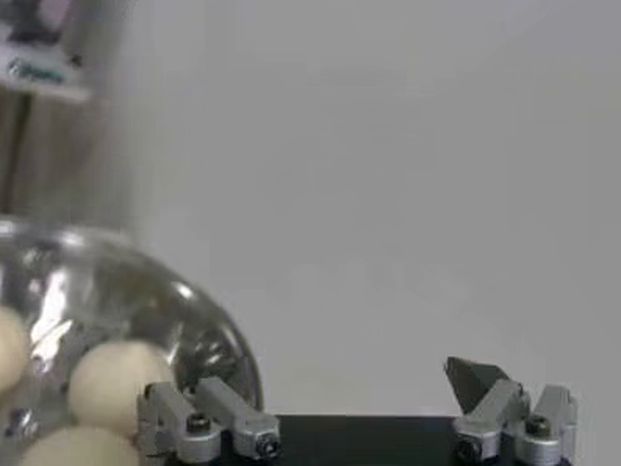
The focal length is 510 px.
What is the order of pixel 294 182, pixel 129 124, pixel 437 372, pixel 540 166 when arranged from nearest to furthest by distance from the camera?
1. pixel 540 166
2. pixel 437 372
3. pixel 294 182
4. pixel 129 124

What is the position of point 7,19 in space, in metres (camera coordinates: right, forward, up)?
(-0.521, 0.898, 0.366)

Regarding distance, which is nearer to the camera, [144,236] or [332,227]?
[332,227]

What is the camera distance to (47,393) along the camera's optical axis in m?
0.371

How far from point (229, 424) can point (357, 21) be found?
1.744 ft

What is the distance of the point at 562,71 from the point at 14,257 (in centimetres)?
47.1

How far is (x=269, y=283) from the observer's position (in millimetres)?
658

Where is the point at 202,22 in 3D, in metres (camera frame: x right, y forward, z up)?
(-0.177, 0.855, 0.345)

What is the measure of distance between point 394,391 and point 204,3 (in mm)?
693

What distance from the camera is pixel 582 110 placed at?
0.390m

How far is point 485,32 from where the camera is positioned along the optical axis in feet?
1.522

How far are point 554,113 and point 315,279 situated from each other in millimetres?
308

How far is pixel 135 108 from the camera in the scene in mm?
1017

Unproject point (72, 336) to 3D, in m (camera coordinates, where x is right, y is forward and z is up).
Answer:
(-0.196, 0.424, -0.086)

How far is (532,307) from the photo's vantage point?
1.316 ft

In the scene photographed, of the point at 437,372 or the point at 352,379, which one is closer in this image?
the point at 437,372

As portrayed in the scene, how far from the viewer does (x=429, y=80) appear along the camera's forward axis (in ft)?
1.653

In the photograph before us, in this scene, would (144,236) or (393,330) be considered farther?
(144,236)

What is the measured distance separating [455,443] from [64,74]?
3.020ft

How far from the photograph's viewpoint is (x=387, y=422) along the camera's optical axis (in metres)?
0.161

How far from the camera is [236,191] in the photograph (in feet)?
2.408

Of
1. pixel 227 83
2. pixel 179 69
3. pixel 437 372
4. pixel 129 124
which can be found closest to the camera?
pixel 437 372

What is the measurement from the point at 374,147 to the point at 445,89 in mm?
96
